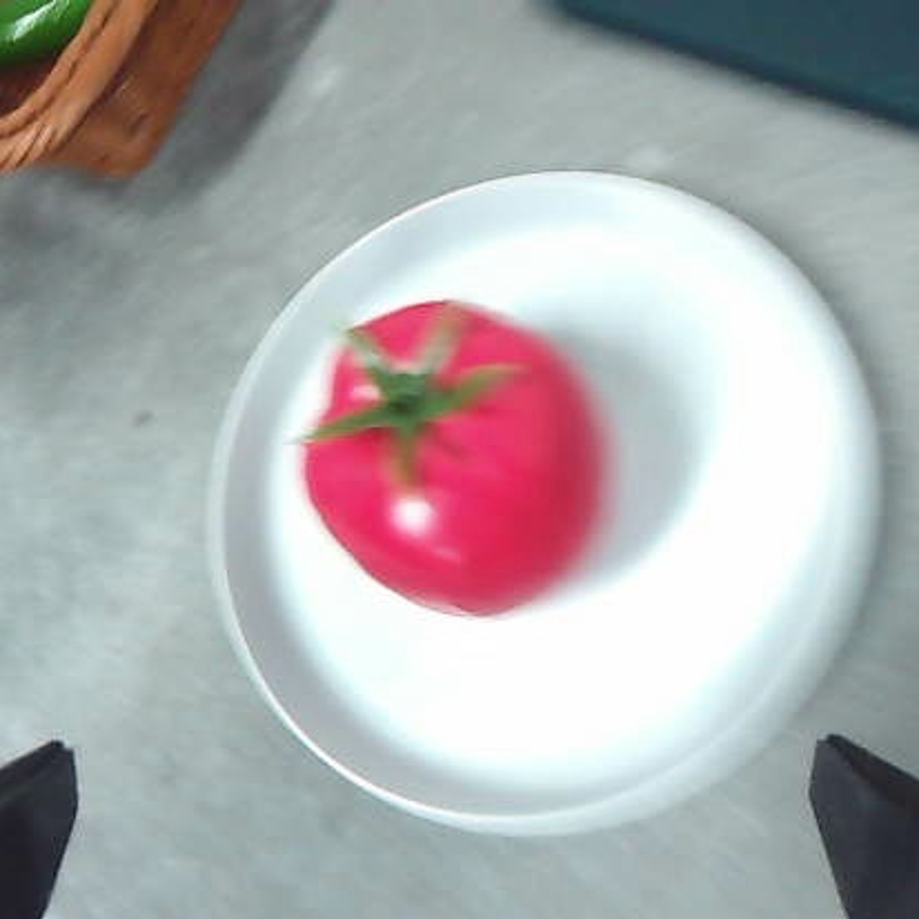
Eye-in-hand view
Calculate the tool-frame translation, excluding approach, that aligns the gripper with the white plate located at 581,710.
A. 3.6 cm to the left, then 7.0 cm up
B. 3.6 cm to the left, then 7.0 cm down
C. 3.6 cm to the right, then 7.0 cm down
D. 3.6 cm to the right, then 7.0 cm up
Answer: C. 3.6 cm to the right, then 7.0 cm down
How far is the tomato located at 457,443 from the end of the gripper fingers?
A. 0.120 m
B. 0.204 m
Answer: A. 0.120 m
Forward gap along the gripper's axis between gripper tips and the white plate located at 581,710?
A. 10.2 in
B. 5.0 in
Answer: B. 5.0 in
